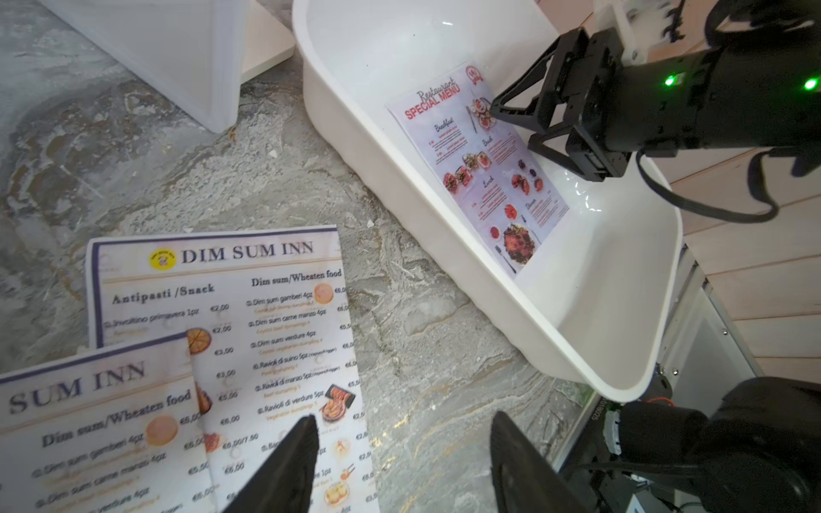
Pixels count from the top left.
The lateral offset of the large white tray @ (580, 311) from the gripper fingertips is 0.18 metres right.
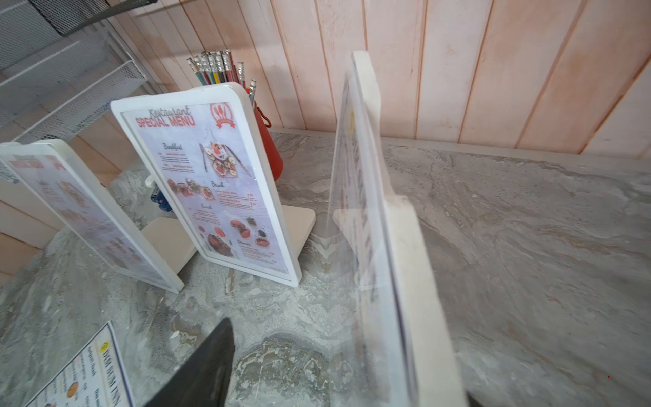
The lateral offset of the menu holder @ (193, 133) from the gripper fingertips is 0.10 metres left.
